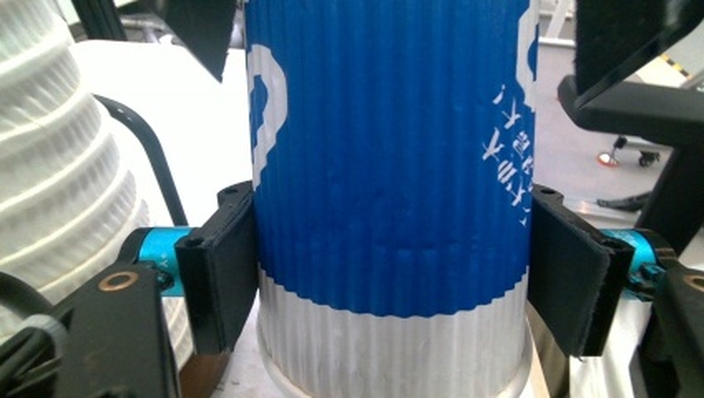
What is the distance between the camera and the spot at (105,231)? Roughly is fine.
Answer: It's 12 cm away.
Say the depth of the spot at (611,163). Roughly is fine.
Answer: Depth: 145 cm.
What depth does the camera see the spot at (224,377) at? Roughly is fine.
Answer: I'd say 19 cm.
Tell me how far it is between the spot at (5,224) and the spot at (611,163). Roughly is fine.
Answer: 178 cm
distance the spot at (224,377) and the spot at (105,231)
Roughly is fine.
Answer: Estimated: 11 cm.
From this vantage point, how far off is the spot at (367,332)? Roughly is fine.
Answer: 7 cm from the camera.
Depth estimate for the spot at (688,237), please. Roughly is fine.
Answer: 37 cm, roughly.
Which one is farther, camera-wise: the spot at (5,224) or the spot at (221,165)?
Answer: The spot at (221,165) is more distant.
